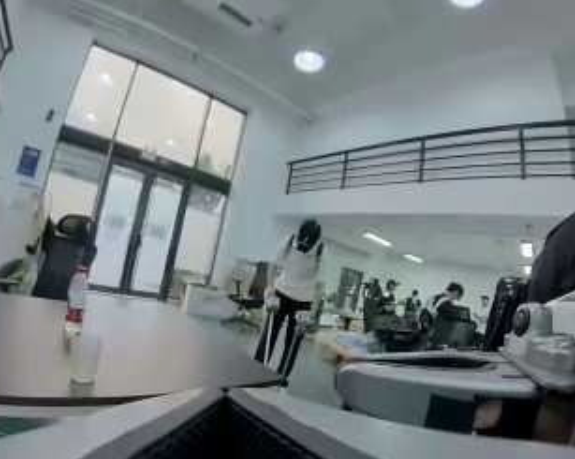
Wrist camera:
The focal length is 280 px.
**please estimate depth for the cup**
0.50 m

